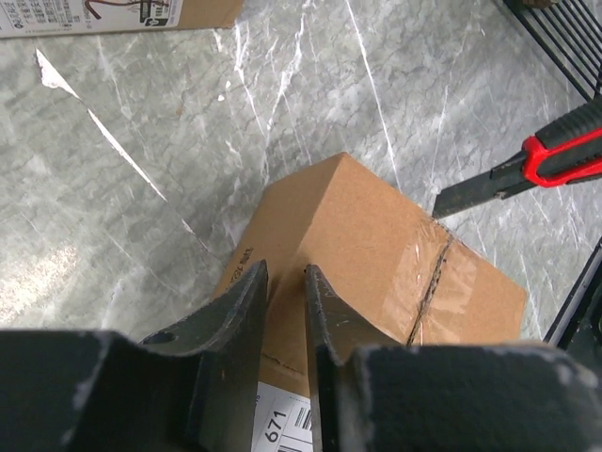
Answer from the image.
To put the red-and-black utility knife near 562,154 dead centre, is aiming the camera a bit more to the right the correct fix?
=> yes
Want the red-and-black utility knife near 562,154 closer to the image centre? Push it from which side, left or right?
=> right
